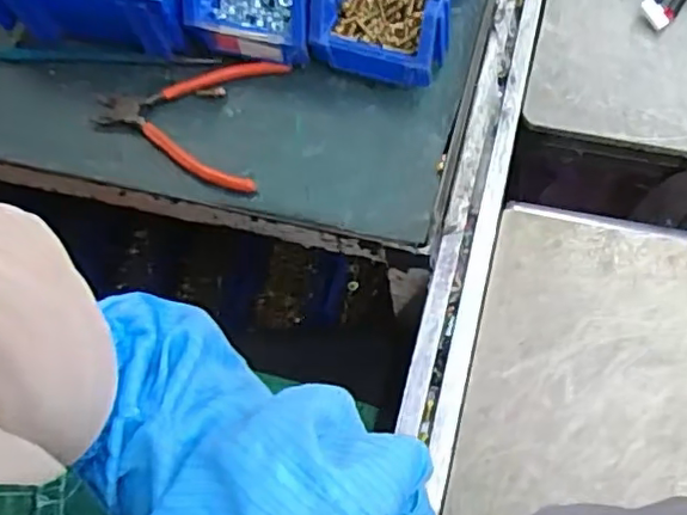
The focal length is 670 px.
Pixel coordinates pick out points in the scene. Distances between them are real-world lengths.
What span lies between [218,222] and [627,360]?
1.066ft

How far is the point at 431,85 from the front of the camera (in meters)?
0.540

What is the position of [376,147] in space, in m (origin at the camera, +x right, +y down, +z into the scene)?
(0.029, -0.087, 0.526)

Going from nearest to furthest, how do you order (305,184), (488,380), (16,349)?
1. (16,349)
2. (488,380)
3. (305,184)

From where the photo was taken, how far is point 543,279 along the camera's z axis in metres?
0.482

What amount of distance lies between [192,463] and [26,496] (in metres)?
0.064

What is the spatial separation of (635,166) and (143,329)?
0.717 meters

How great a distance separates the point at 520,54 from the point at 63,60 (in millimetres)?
382

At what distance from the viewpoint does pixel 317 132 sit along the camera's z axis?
0.541 metres

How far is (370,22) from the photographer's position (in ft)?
1.771

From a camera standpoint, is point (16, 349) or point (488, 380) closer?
point (16, 349)

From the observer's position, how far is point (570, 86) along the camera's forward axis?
1.815 ft

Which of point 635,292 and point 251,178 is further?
point 251,178

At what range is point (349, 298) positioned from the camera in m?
0.889

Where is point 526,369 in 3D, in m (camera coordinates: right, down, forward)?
(0.131, 0.079, 0.460)

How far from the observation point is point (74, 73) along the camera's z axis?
59.0 centimetres

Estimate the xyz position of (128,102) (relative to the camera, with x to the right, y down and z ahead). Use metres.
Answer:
(-0.164, -0.124, 0.566)

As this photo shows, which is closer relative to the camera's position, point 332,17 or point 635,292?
point 635,292

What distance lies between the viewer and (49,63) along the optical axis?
0.595 m

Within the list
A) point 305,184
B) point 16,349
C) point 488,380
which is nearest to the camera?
point 16,349

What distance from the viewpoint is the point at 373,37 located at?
0.536m

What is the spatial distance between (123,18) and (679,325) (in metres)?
0.481

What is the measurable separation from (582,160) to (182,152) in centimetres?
55.3
